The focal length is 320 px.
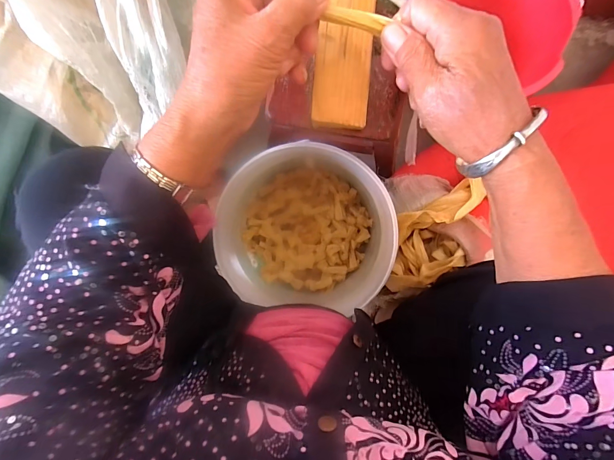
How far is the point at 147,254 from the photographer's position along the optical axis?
211 mm

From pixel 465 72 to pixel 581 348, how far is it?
0.177 meters

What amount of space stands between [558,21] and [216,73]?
1.869 feet

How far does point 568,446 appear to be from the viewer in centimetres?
20.0

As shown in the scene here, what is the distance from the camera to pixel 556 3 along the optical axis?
1.559 ft

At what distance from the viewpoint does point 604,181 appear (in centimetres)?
51.5

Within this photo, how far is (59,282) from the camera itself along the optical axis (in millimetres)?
205

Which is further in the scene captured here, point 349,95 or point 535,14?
point 535,14

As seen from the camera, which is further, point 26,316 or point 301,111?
point 301,111

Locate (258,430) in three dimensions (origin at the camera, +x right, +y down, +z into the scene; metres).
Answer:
(-0.031, 0.131, 0.209)

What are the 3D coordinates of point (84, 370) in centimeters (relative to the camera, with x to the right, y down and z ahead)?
(-14.0, 8.8, 20.0)

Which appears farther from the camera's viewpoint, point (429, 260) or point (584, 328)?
point (429, 260)

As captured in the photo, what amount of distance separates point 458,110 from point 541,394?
0.637ft

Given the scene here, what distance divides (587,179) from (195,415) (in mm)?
659

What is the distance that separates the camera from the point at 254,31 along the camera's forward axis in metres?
0.182

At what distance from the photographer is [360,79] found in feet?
0.847

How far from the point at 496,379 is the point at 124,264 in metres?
0.274

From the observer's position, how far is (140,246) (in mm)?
207

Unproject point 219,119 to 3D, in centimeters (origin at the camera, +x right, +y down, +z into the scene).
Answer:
(-5.5, -6.9, 19.9)

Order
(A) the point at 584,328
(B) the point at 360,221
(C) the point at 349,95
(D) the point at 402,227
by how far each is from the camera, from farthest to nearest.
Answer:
(B) the point at 360,221, (D) the point at 402,227, (C) the point at 349,95, (A) the point at 584,328

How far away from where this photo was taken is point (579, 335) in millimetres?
193

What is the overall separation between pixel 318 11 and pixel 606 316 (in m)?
0.252

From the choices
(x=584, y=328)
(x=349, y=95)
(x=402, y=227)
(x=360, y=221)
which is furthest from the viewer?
(x=360, y=221)
